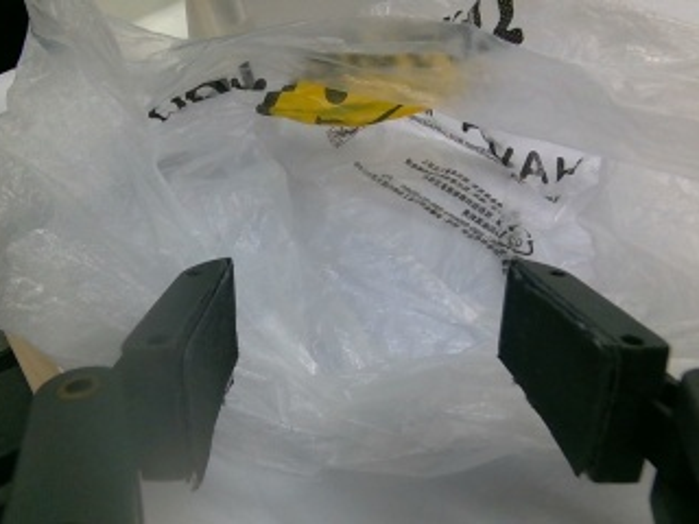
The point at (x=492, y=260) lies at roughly 190 mm from the camera.
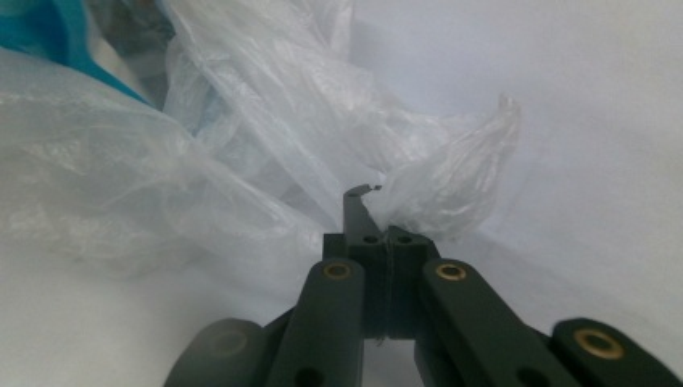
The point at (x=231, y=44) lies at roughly 153 mm from the camera.
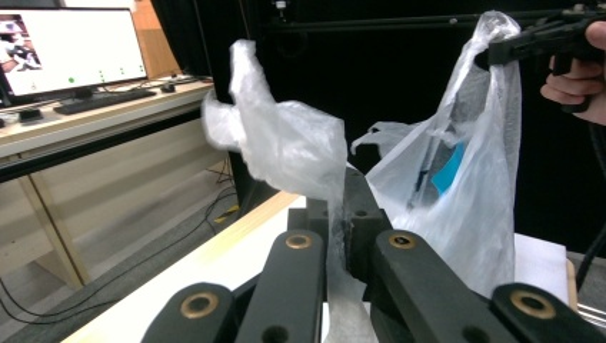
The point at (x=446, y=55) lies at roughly 1100 mm from the camera.
